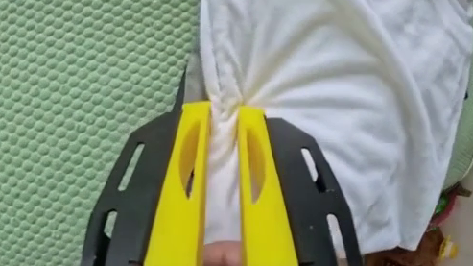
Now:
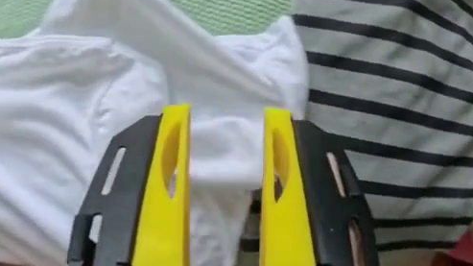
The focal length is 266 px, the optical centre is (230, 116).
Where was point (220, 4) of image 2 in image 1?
out of view
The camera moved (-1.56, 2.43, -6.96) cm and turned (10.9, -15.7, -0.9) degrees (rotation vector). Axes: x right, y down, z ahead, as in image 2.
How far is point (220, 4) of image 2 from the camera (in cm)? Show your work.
In image 1: out of view, so can't triangulate
Depth by eye ≈ 24.7 cm
